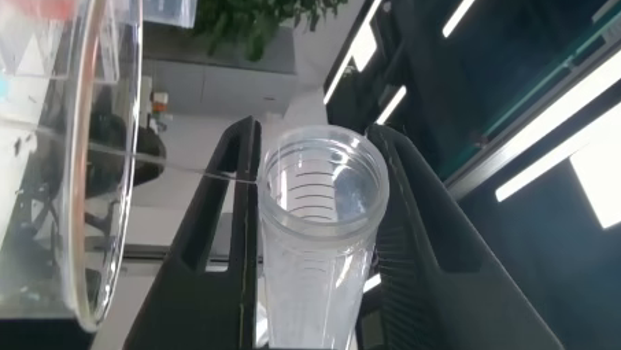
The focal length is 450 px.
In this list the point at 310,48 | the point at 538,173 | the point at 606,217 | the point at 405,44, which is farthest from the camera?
the point at 405,44

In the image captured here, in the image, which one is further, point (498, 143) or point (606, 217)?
point (498, 143)

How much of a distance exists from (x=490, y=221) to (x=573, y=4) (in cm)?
191.5

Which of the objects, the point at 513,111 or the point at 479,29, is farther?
the point at 479,29

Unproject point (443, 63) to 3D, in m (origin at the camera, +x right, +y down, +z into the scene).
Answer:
(1.349, -1.138, 4.601)

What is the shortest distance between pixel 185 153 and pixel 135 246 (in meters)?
1.866

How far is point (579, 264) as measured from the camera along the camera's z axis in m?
3.409

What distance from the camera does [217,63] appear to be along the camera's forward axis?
127.35 inches

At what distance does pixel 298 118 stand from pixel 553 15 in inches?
84.76

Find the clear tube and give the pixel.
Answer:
(317, 249)

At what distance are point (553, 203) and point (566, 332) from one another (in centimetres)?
96.9

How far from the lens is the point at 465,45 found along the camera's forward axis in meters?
4.317

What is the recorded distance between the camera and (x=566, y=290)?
351.2 centimetres

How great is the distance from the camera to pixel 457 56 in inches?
173.88

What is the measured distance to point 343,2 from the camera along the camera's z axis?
317.7 cm

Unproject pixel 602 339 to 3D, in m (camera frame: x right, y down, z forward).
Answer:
(2.015, 1.135, 3.255)

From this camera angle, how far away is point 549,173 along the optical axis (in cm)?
362.1

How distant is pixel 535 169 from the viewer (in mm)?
3462
